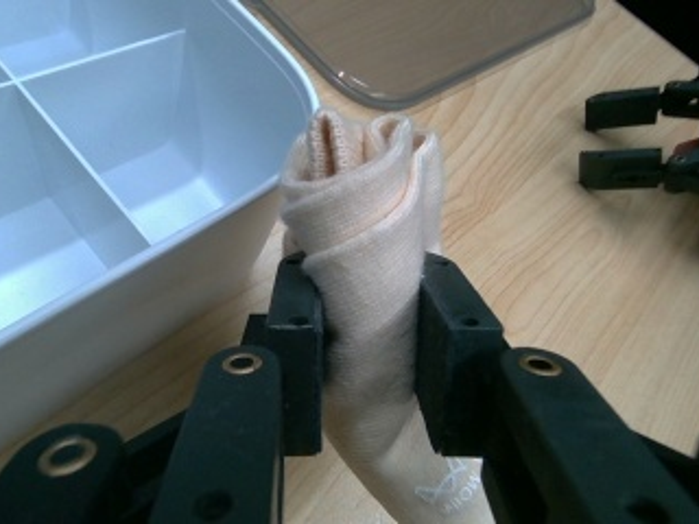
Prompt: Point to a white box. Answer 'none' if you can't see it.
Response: x=215, y=234

